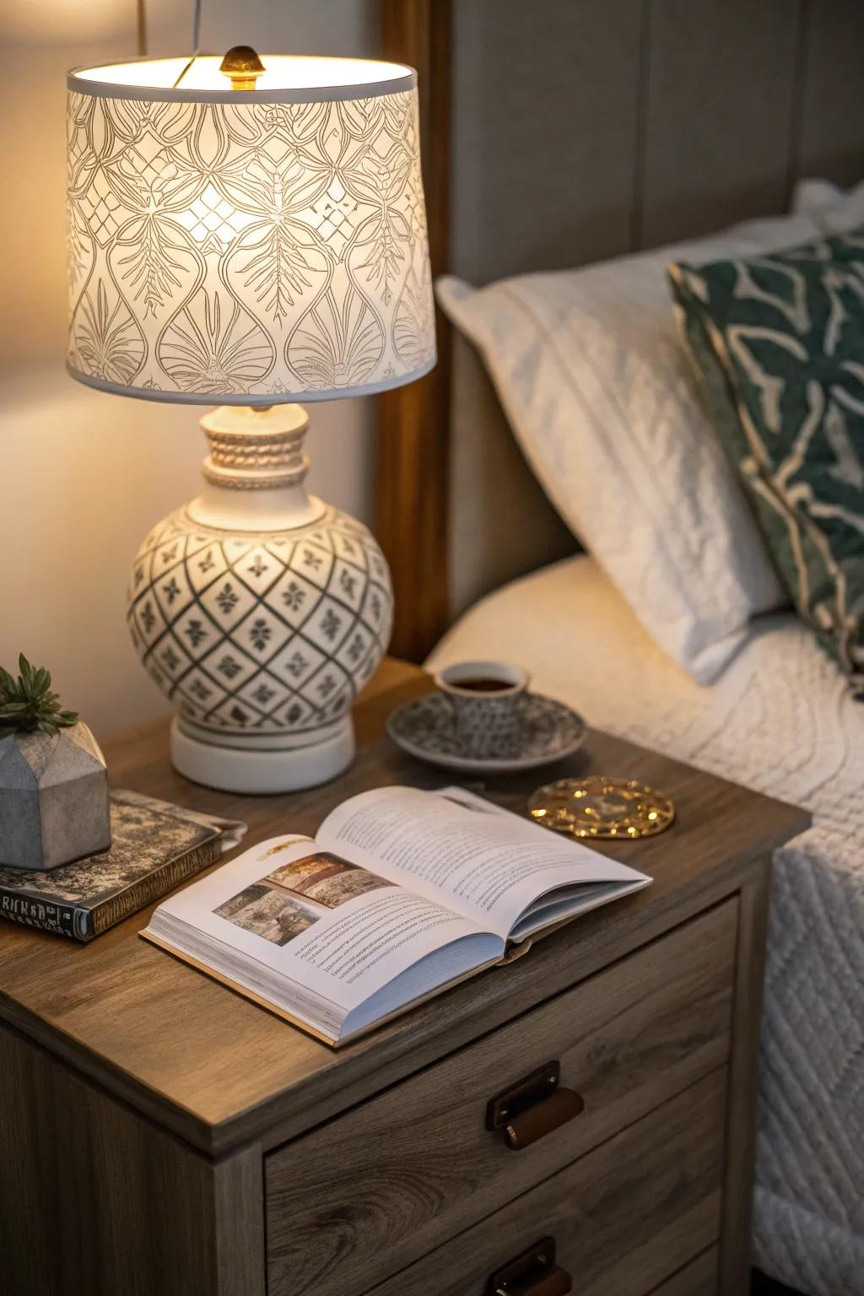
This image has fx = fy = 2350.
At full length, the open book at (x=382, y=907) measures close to 0.34 metres.
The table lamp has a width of 0.26 metres.
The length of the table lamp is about 0.53 metres.
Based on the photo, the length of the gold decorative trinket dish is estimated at 0.11 metres.
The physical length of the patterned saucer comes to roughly 0.16 metres.
